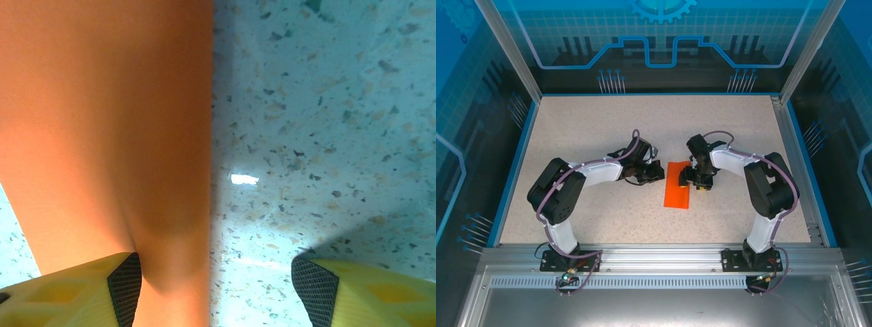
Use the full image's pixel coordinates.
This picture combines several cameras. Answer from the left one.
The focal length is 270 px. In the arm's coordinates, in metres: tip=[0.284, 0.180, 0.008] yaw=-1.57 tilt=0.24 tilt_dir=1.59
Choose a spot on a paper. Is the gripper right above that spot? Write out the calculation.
Paper: pixel (103, 123)
Spot straight below the gripper: (225, 257)
Offset right in the picture ≈ -0.036 m
Offset up in the picture ≈ 0.050 m
Picture right, in the arm's axes = (cos(yaw), sin(yaw)) = (cos(-1.57), sin(-1.57)) = (0.001, -1.000)
Picture up, in the arm's axes = (-sin(yaw), cos(yaw)) = (1.000, 0.001)
Move = offset right × picture right + offset up × picture up = -0.036 × (0.001, -1.000) + 0.050 × (1.000, 0.001) = (0.050, 0.036) m
Goal = tip + move = (0.284, 0.180) + (0.050, 0.036) = (0.334, 0.216) m
Length of the move = √(0.050² + 0.036²) = 0.062 m
Lined up (within 0.02 m)? 0.062 ≥ 0.02, so no
